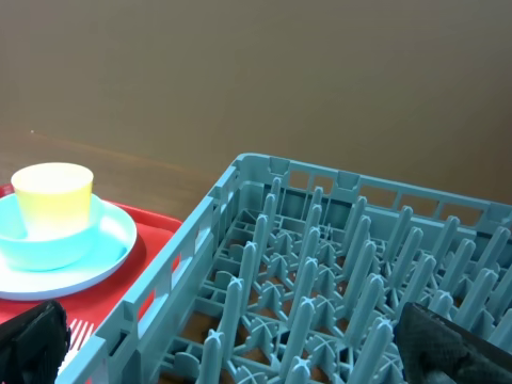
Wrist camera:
How far is the cup at [53, 185] from the end effector fingertips?
The distance from the fingertips to the cup at [53, 185] is 33.1 cm.
